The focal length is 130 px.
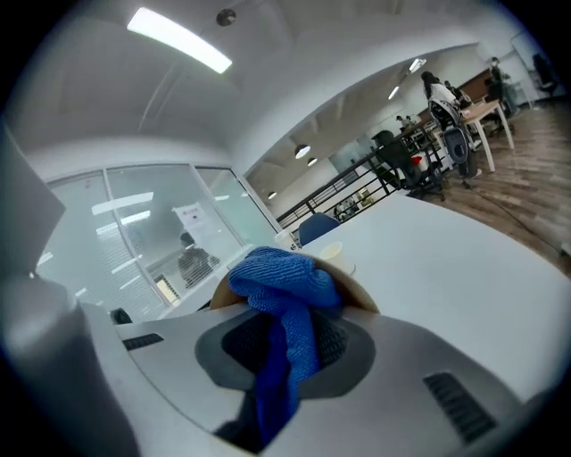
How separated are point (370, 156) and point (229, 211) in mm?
2199

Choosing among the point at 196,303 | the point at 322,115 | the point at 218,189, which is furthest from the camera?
the point at 322,115

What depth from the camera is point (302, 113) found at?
1.818 metres

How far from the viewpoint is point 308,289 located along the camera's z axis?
0.268 feet

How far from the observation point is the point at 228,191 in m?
1.911

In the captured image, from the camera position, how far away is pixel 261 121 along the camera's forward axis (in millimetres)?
1988

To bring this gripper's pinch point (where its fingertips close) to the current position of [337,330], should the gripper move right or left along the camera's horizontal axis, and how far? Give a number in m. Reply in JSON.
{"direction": "right", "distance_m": 0.034}

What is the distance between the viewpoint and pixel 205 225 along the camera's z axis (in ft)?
4.325

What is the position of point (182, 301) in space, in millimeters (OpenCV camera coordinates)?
(-225, 150, 223)

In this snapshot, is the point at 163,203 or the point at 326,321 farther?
the point at 163,203

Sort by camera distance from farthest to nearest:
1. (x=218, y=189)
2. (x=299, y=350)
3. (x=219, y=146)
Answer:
1. (x=219, y=146)
2. (x=218, y=189)
3. (x=299, y=350)

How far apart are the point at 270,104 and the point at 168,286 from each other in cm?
289.0

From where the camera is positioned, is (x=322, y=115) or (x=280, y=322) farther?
(x=322, y=115)

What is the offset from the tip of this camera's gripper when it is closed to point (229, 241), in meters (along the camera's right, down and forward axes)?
(-0.681, 0.078, 1.387)

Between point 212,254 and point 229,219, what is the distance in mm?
583

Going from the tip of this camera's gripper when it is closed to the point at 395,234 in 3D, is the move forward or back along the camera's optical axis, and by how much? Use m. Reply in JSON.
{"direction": "forward", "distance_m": 0.268}

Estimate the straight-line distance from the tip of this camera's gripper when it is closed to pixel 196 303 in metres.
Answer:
0.248

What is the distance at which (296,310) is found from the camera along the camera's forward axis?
83mm

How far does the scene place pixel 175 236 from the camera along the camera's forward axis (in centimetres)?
99.4

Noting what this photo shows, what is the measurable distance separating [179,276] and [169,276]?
8.0 cm

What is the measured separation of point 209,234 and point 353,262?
4.581ft

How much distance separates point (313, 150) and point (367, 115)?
6.836ft

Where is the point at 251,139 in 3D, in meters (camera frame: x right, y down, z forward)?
(-0.680, -1.632, 2.124)

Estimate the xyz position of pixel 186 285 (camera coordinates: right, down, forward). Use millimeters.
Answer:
(-824, 445, 897)

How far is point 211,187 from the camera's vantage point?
1645mm

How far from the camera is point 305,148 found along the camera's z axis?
3.086 metres

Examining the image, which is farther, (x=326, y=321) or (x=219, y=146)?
(x=219, y=146)
